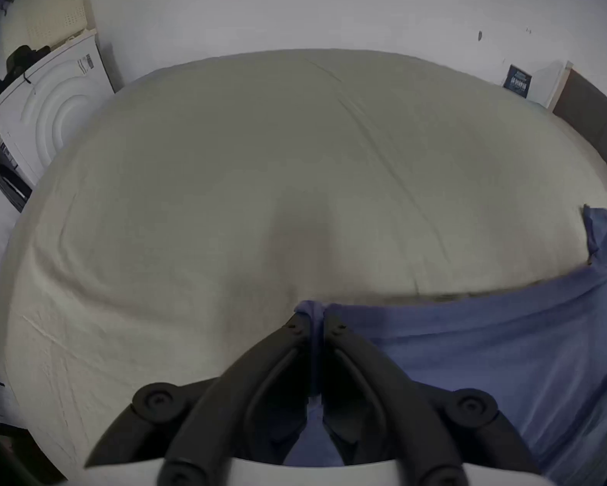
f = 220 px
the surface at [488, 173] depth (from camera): 0.200 meters
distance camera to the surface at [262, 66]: 0.417 meters
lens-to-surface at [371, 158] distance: 0.212 meters
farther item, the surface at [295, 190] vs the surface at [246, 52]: the surface at [246, 52]
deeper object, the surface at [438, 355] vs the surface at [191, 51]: the surface at [191, 51]
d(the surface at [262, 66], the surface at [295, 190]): 0.455 meters
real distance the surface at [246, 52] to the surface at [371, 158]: 0.809 meters
